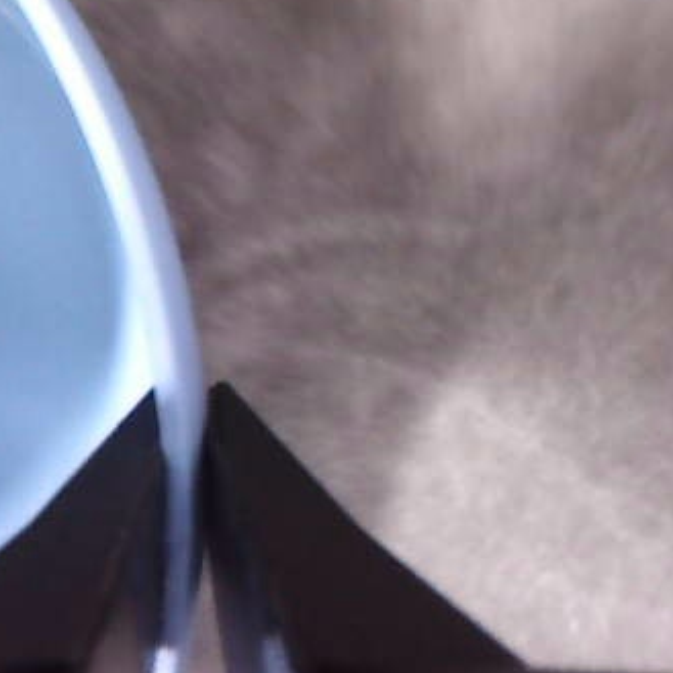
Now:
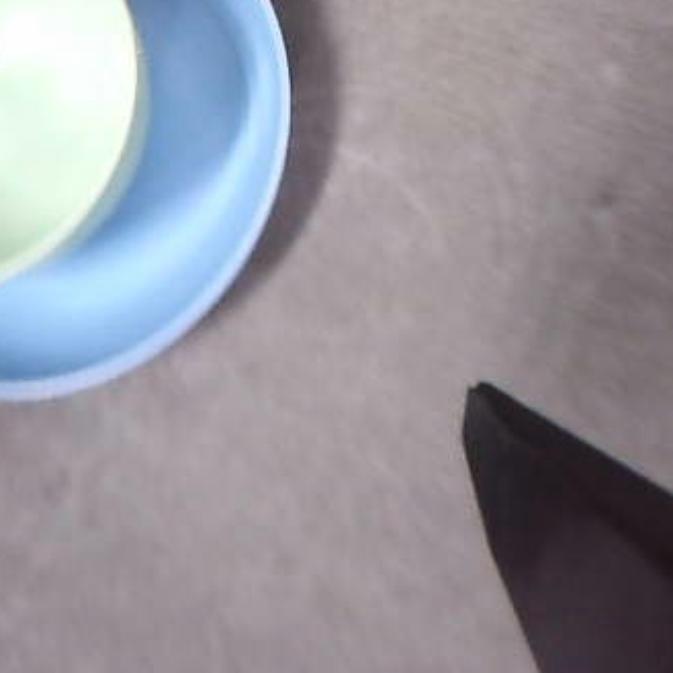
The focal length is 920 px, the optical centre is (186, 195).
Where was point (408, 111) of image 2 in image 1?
[568, 281]
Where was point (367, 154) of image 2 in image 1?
[475, 388]
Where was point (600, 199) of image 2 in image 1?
out of view
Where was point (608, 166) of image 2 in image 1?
out of view
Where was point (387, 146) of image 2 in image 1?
[525, 372]
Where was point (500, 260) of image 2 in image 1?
out of view
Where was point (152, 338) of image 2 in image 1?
out of view
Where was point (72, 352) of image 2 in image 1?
out of view
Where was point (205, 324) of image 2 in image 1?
out of view
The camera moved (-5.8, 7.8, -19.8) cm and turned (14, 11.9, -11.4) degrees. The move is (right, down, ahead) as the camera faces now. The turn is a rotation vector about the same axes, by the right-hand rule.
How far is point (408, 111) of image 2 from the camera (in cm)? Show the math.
In image 1: (568, 281)
Lens distortion: small
With the camera's turn undone = (568, 281) rotated by (-14, -11.9, 11.4) degrees = (329, 562)
Shift in y = 562 - 111 = 451 px
Pixels from centre = 562 - 195 = 367 px
Depth = (focal length × move down - pixels from centre × move ahead) / shift = (920 × 7.8 - 367 × (-19.8)) / 451 = (7176 - (-7266.6)) / 451 = 14442.6 / 451 = 32.0 cm
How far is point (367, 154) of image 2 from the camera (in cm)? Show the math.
In image 1: (475, 388)
Lens distortion: small
With the camera's turn undone = (475, 388) rotated by (-14, -11.9, 11.4) degrees = (224, 666)
Shift in y = 666 - 154 = 512 px
Pixels from centre = 666 - 195 = 471 px
Depth = (focal length × move down - pixels from centre × move ahead) / shift = (920 × 7.8 - 471 × (-19.8)) / 512 = (7176 - (-9325.8)) / 512 = 16501.8 / 512 = 32.2 cm
